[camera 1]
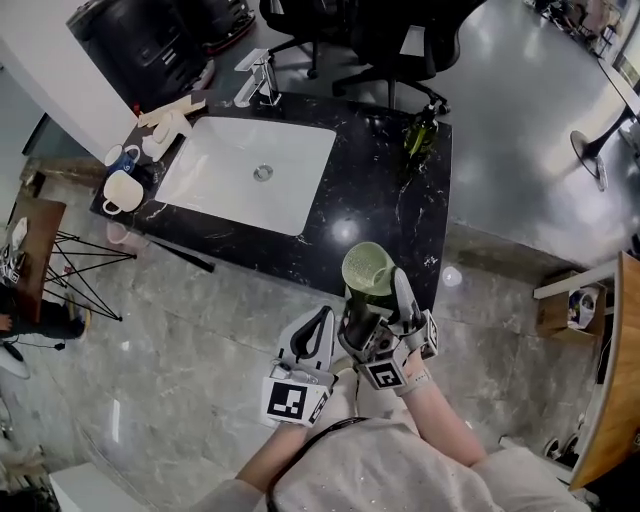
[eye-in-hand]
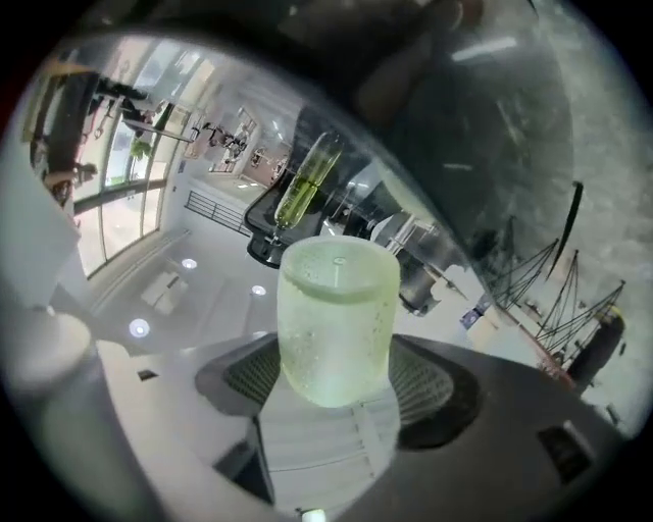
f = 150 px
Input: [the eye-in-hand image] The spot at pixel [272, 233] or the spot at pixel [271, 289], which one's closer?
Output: spot at pixel [272, 233]
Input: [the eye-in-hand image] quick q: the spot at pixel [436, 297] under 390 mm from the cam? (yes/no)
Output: No
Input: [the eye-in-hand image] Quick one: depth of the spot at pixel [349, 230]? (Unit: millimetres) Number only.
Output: 1447
